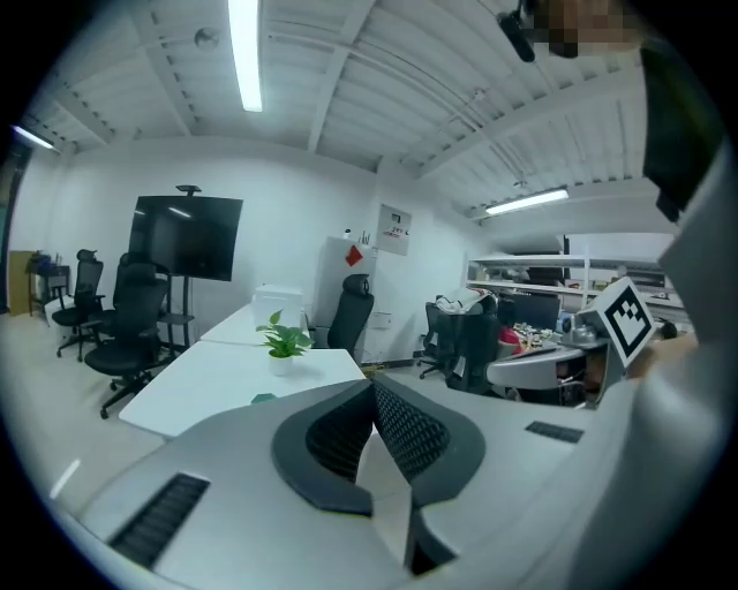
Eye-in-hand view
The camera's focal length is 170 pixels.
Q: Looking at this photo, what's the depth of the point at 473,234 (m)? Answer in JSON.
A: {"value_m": 3.01}
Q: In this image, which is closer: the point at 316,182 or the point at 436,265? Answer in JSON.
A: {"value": "point at 316,182"}
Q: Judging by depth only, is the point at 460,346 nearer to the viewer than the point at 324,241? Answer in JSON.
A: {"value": true}
